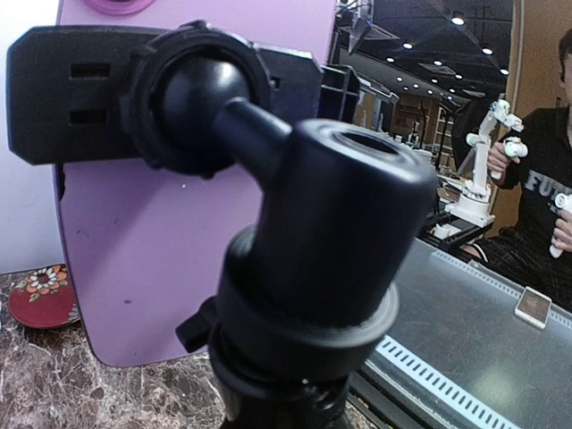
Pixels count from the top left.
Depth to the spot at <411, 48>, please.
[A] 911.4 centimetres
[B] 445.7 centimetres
[B] 445.7 centimetres
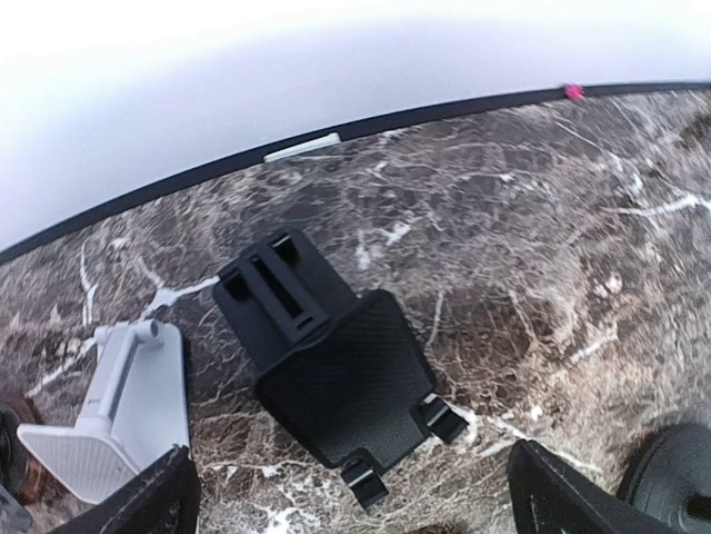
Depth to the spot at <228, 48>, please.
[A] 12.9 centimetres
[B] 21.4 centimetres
[B] 21.4 centimetres
